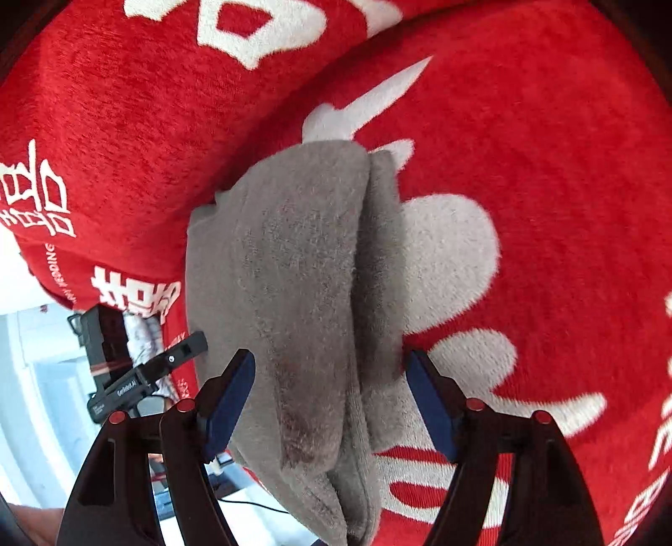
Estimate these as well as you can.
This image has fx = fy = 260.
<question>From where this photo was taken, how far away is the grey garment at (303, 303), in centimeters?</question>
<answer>12.5 cm.</answer>
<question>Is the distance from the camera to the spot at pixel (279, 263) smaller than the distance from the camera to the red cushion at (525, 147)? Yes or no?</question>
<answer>No.</answer>
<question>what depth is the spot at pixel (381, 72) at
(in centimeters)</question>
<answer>11.9 cm.</answer>
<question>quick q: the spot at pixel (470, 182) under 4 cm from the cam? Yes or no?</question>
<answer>No.</answer>
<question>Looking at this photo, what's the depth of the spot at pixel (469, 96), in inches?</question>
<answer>3.4 in.</answer>
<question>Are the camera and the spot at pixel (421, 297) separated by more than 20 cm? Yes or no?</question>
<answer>No.</answer>
